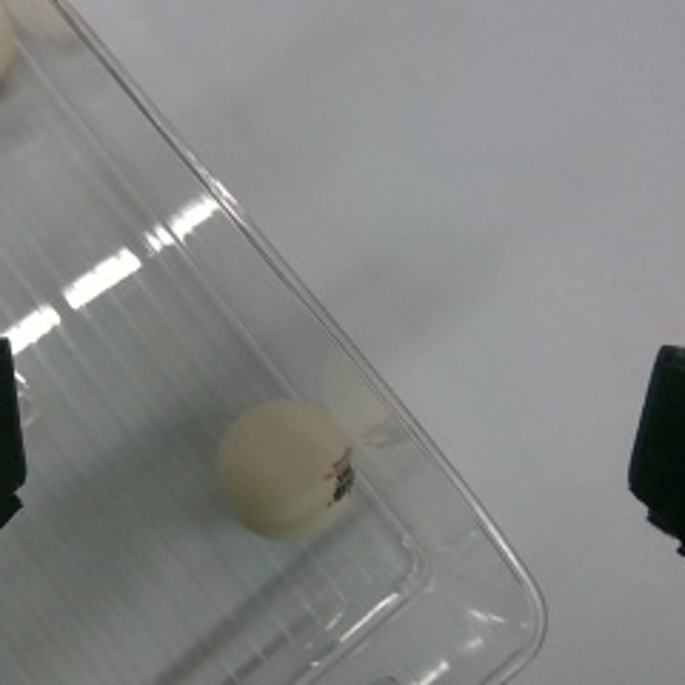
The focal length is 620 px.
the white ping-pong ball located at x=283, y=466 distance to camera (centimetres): 16.8
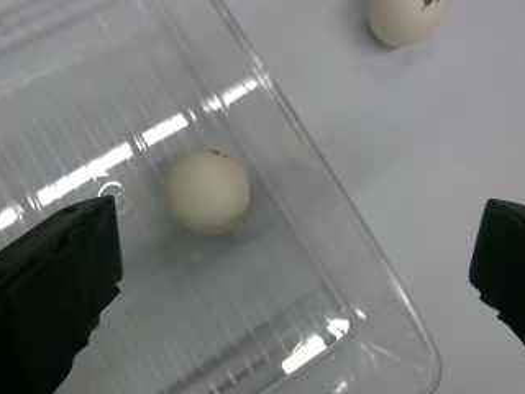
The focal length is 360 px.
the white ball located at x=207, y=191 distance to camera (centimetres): 16.9
